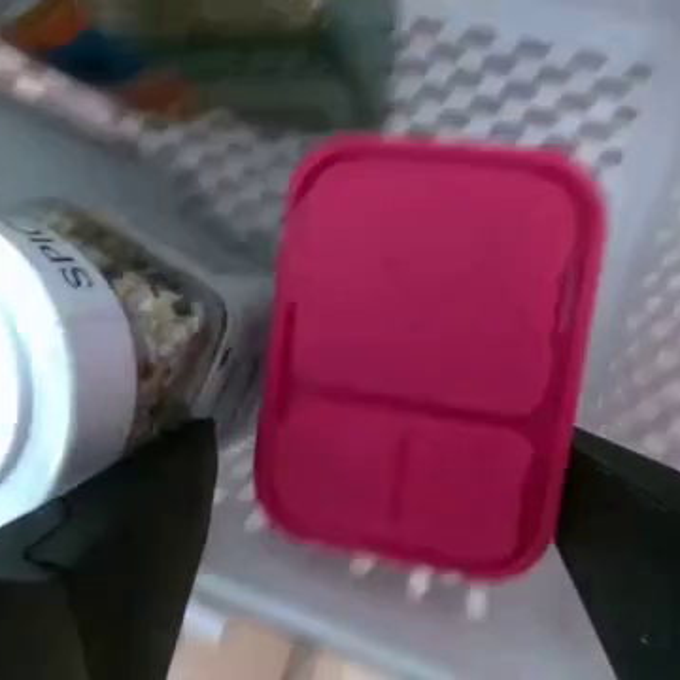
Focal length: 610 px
Give the vector from the gripper fingertips to the red lid in centimetres, in the camera frame with x right, y down, z forward.
(0.6, -3.1, -2.1)
